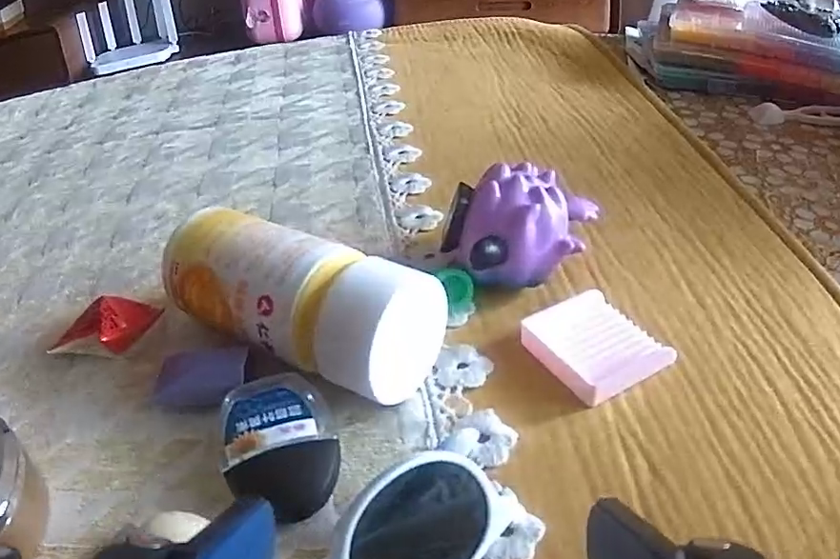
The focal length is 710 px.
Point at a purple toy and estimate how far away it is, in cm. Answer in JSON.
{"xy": [510, 226], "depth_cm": 25.9}
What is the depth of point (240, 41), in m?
1.629
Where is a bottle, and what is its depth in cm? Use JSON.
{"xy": [336, 311], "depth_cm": 22.0}
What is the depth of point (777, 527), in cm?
19.4
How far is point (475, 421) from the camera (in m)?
0.233
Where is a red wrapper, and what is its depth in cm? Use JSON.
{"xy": [113, 325], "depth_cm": 25.4}
